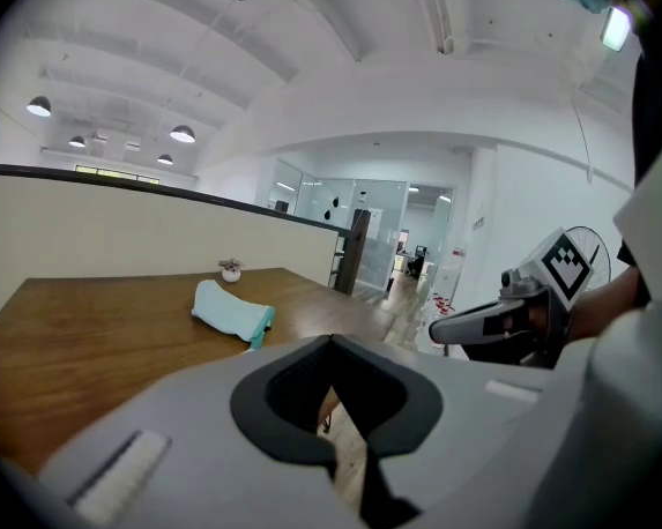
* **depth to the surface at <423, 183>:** 3.01 meters
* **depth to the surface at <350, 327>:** 0.46 meters
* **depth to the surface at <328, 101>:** 1.87 meters
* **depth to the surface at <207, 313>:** 0.31 meters
